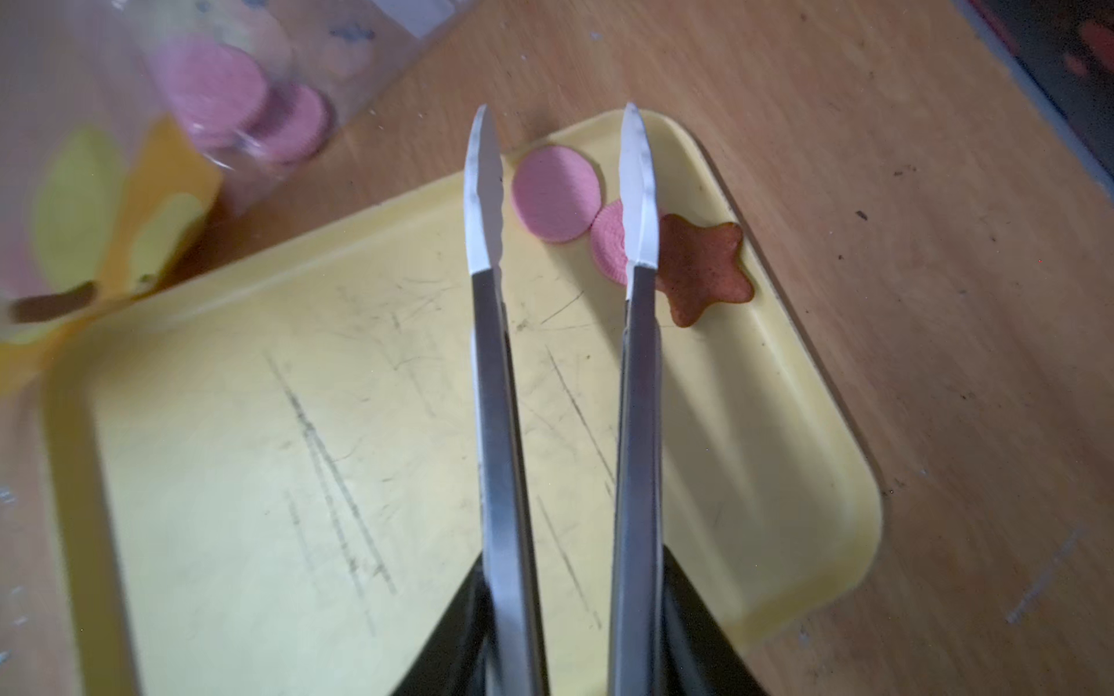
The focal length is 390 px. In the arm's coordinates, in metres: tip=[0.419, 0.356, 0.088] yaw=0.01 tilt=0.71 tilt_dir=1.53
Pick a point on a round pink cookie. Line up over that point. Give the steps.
Round pink cookie: pixel (554, 187)
Spot straight below the gripper: (559, 516)
Error right in the picture ≈ -0.004 m
Error up in the picture ≈ 0.144 m
Picture right, in the arm's axes = (cos(yaw), sin(yaw)) = (cos(0.01), sin(0.01)) = (1.000, 0.010)
Picture up, in the arm's axes = (-sin(yaw), cos(yaw)) = (-0.010, 1.000)
Move = error right · picture right + error up · picture up = -0.004 · (1.000, 0.010) + 0.144 · (-0.010, 1.000) = (-0.005, 0.144) m
Target = tip + move = (0.419, 0.356) + (-0.005, 0.144) = (0.414, 0.500) m
Distance to move = √((-0.005)² + 0.144²) = 0.144 m
Lined up before the move (within 0.02 m)? 0.144 ≥ 0.02, so no
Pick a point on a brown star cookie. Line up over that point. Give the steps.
Brown star cookie: pixel (702, 279)
Spot straight below the gripper: (559, 516)
Error right in the picture ≈ 0.062 m
Error up in the picture ≈ 0.094 m
Picture right, in the arm's axes = (cos(yaw), sin(yaw)) = (cos(0.01), sin(0.01)) = (1.000, 0.010)
Picture up, in the arm's axes = (-sin(yaw), cos(yaw)) = (-0.010, 1.000)
Move = error right · picture right + error up · picture up = 0.062 · (1.000, 0.010) + 0.094 · (-0.010, 1.000) = (0.061, 0.095) m
Target = tip + move = (0.419, 0.356) + (0.061, 0.095) = (0.480, 0.451) m
Distance to move = √(0.061² + 0.095²) = 0.113 m
Lined up before the move (within 0.02 m)? 0.113 ≥ 0.02, so no
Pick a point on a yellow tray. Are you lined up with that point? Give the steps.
Yellow tray: pixel (257, 412)
Spot straight below the gripper: (559, 516)
Error right in the picture ≈ -0.135 m
Error up in the picture ≈ 0.040 m
Picture right, in the arm's axes = (cos(yaw), sin(yaw)) = (cos(0.01), sin(0.01)) = (1.000, 0.010)
Picture up, in the arm's axes = (-sin(yaw), cos(yaw)) = (-0.010, 1.000)
Move = error right · picture right + error up · picture up = -0.135 · (1.000, 0.010) + 0.040 · (-0.010, 1.000) = (-0.135, 0.039) m
Target = tip + move = (0.419, 0.356) + (-0.135, 0.039) = (0.284, 0.395) m
Distance to move = √((-0.135)² + 0.039²) = 0.141 m
Lined up (within 0.02 m)? 0.141 ≥ 0.02, so no
